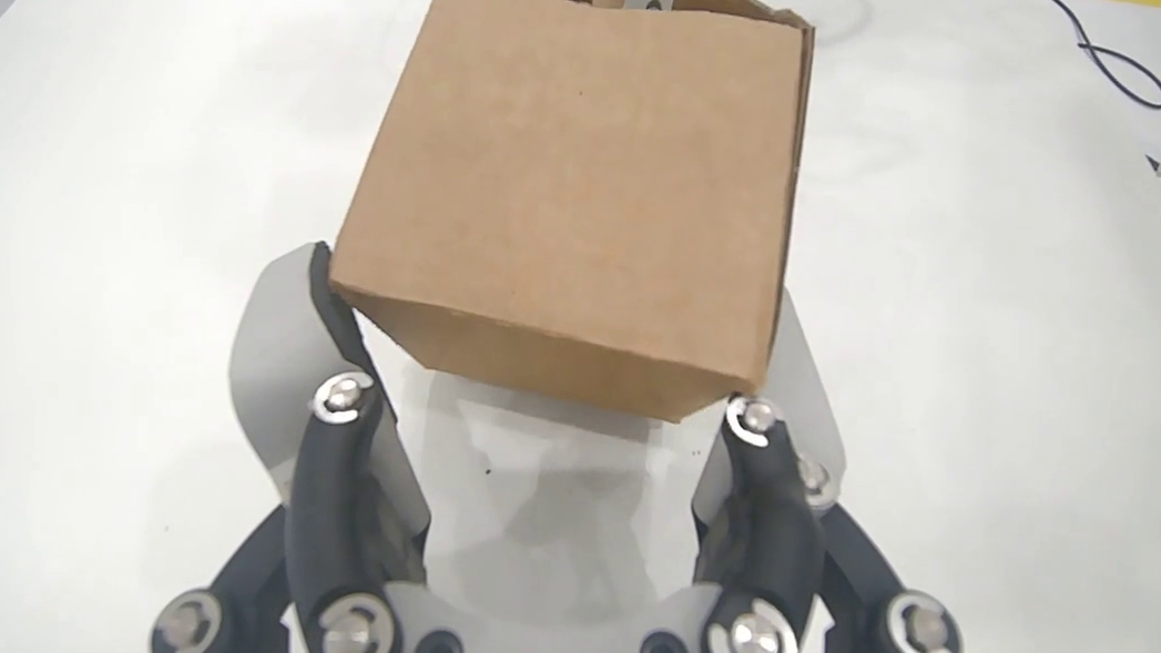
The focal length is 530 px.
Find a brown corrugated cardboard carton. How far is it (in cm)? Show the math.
Location: (573, 207)
Opposite edges: (389, 109), (792, 196)
Span in the image = sqrt((792 - 389)^2 + (196 - 109)^2) = 412 px
Actual span: about 8.1 cm
Distance = focal length * actual span / span in the image = 530 * 8.1 / 412 = 10.4 cm
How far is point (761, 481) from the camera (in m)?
0.077
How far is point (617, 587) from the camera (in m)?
0.145
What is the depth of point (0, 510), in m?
0.149
